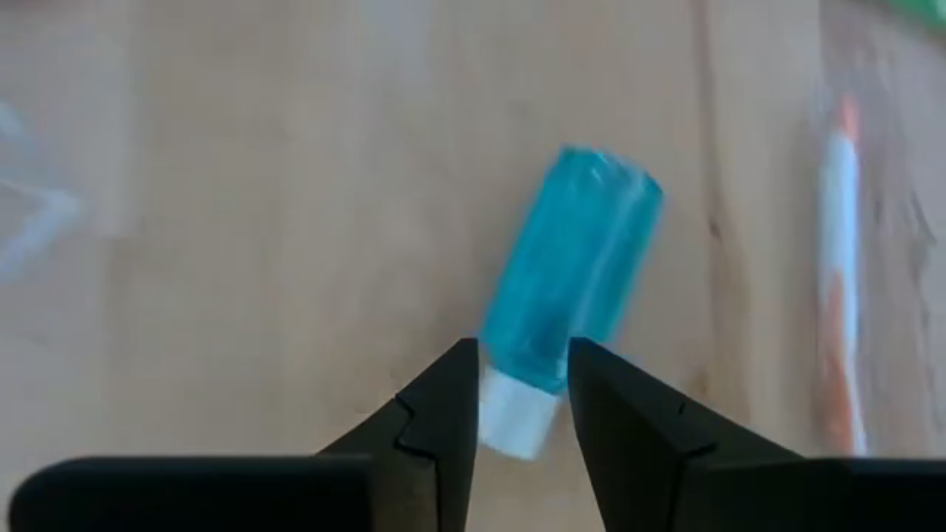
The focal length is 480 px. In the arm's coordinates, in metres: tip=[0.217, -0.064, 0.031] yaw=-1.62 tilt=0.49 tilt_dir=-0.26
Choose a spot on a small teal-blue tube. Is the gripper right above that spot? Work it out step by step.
Small teal-blue tube: at (569, 297)
Where the gripper would land: (503, 349)
Gap right in the picture: about 0.018 m
Gap up in the picture: about 0.015 m
Picture right, in the arm's axes = (cos(yaw), sin(yaw)) = (cos(-1.62), sin(-1.62)) = (-0.049, -0.999)
Picture up, in the arm's axes = (-sin(yaw), cos(yaw)) = (0.999, -0.049)
Move = gap right * picture right + gap up * picture up = 0.018 * (-0.049, -0.999) + 0.015 * (0.999, -0.049) = (0.014, -0.019) m
New position = tip + move = (0.217, -0.064) + (0.014, -0.019) = (0.231, -0.083) m
Length of the move = sqrt(0.014^2 + (-0.019)^2) = 0.024 m
Lined up (within 0.02 m)? 0.024 >= 0.02, so no
